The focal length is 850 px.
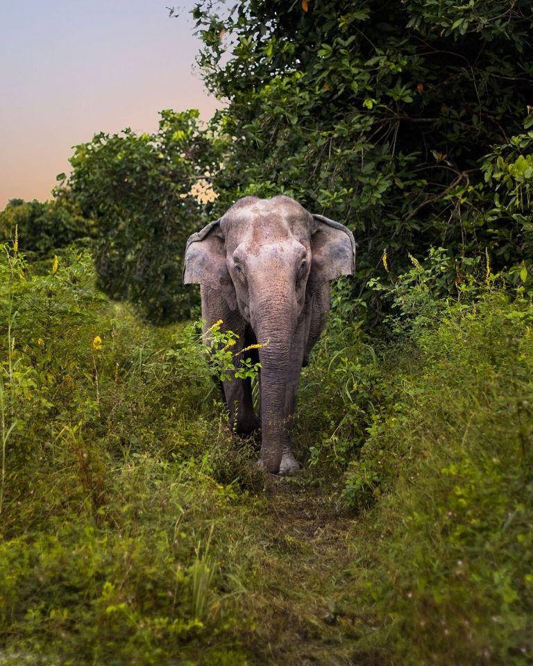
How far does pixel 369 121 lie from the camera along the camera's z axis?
989 cm

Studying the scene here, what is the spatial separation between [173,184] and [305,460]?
32.7 ft

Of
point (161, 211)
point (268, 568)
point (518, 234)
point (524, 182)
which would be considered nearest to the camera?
point (268, 568)

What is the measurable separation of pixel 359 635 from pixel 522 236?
5.95m

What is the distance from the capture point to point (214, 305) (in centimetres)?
841

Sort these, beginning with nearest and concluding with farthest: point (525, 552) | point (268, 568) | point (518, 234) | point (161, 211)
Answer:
point (525, 552), point (268, 568), point (518, 234), point (161, 211)

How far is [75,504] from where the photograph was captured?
4.93 m

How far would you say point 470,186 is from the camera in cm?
972

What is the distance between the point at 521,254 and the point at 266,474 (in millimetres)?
4029

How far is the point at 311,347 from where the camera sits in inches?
358

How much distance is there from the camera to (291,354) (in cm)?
800

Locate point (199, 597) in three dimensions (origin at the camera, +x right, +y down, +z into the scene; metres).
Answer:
(-0.32, 1.26, 4.06)

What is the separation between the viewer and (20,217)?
23547 millimetres

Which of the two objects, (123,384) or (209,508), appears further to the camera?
(123,384)

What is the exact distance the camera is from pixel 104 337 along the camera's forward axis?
307 inches

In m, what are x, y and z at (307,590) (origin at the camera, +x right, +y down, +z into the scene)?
(0.24, 1.48, 4.91)

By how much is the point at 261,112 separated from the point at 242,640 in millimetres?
9110

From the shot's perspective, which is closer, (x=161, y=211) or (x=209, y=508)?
(x=209, y=508)

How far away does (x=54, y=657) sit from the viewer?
3715mm

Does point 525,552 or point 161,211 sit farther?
point 161,211

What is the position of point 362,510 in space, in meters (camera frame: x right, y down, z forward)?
(0.68, 1.26, 6.04)

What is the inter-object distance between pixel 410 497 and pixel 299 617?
92cm

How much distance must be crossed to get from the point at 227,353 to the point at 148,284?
1149 centimetres
